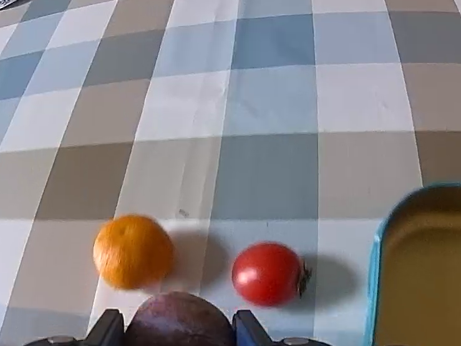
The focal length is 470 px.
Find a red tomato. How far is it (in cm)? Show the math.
Pixel: (269, 275)
Opposite edges: (236, 290), (299, 258)
Span in the image = sqrt((299 - 236)^2 + (290 - 258)^2) = 71 px
Physical span: about 3.5 cm
Distance from the camera = focal length * physical span / span in the image = 470 * 3.5 / 71 = 23.2 cm
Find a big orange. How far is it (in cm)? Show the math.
Pixel: (131, 252)
Opposite edges: (95, 264), (170, 239)
Span in the image = sqrt((170 - 95)^2 + (264 - 239)^2) = 79 px
Physical span: about 4.3 cm
Distance from the camera = focal length * physical span / span in the image = 470 * 4.3 / 79 = 25.6 cm
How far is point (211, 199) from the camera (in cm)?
28.9
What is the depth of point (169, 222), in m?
0.288
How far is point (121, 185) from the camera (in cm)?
31.4
